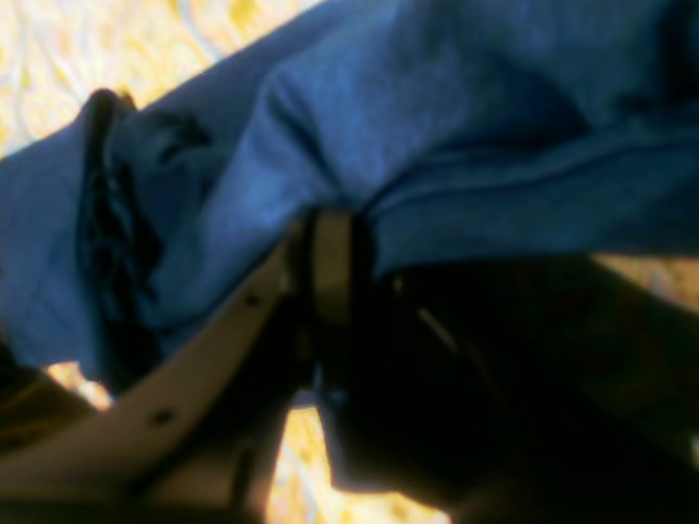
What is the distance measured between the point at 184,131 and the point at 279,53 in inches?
1.80

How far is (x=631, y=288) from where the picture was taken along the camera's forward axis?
121mm

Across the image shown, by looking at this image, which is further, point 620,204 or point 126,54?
point 126,54

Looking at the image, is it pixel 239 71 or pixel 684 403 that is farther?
pixel 239 71

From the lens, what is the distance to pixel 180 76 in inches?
8.25

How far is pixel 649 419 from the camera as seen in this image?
0.126 metres

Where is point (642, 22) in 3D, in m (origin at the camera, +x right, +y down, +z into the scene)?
(0.056, -0.046, 0.083)

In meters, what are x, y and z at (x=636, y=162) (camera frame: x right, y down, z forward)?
(0.057, -0.020, 0.087)

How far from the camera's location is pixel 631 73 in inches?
3.37

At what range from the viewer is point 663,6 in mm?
81

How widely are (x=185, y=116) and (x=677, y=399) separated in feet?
0.610

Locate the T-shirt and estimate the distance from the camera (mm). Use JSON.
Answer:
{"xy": [487, 115], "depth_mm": 97}

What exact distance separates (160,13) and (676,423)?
10.04 inches

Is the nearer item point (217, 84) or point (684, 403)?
point (684, 403)

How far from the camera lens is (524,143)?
9.7 centimetres

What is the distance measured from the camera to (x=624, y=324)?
0.124 metres

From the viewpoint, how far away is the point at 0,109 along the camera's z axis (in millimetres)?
332
